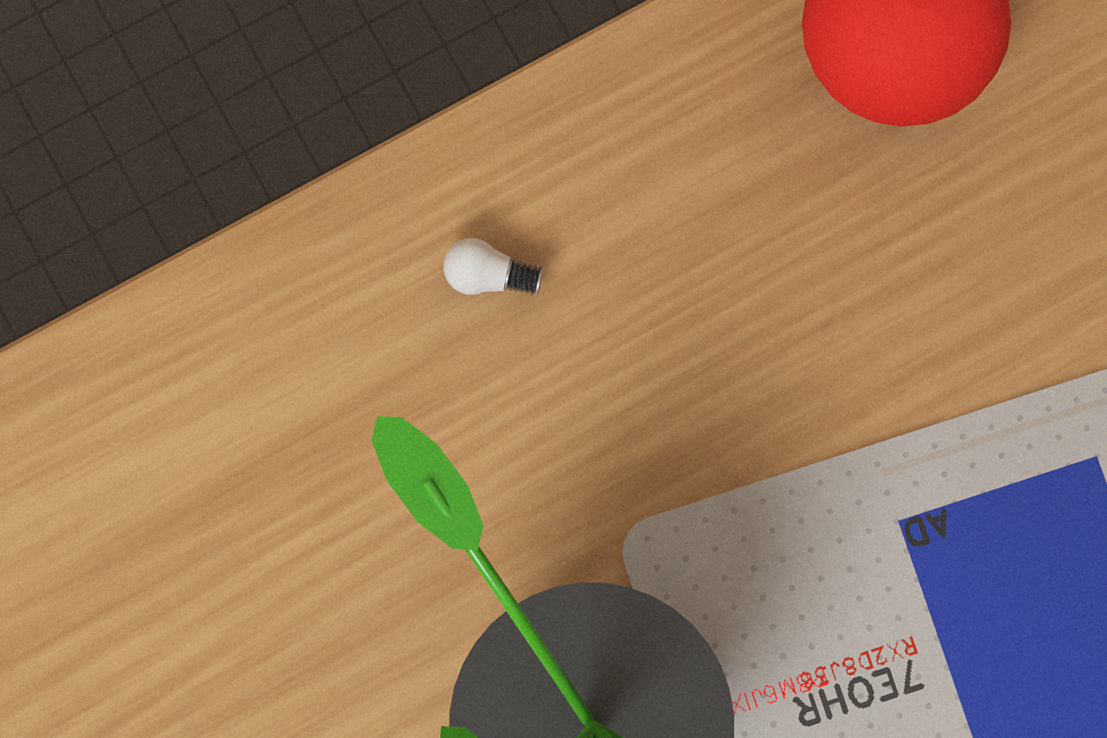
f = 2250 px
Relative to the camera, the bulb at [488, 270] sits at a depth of 780 mm.
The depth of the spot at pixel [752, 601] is 780 mm.
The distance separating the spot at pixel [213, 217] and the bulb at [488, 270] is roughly 876 mm.
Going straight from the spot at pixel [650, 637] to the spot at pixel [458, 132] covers 208 mm.
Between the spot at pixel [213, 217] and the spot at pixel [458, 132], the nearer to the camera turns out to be the spot at pixel [458, 132].
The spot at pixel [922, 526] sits 784 mm from the camera.
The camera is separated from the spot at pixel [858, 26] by 749 mm.
